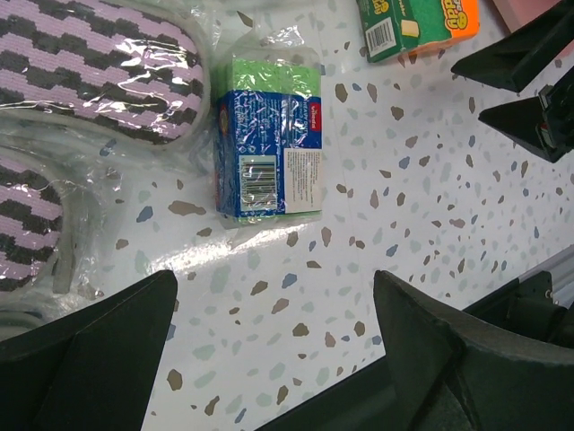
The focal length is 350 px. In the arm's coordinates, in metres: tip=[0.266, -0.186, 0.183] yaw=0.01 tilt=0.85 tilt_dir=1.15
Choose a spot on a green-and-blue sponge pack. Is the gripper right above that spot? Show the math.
Green-and-blue sponge pack: pixel (269, 153)
Spot straight below the gripper: (194, 230)
Gap right in the picture ≈ 0.043 m
Gap up in the picture ≈ 0.062 m
Picture right, in the arm's axes = (cos(yaw), sin(yaw)) = (cos(0.01), sin(0.01)) = (1.000, 0.010)
Picture up, in the arm's axes = (-sin(yaw), cos(yaw)) = (-0.010, 1.000)
Move = gap right × picture right + gap up × picture up = 0.043 × (1.000, 0.010) + 0.062 × (-0.010, 1.000) = (0.042, 0.062) m
Target = tip + move = (0.266, -0.186) + (0.042, 0.062) = (0.308, -0.124) m
Length of the move = √(0.042² + 0.062²) = 0.075 m
Lined up (within 0.02 m)? 0.075 ≥ 0.02, so no
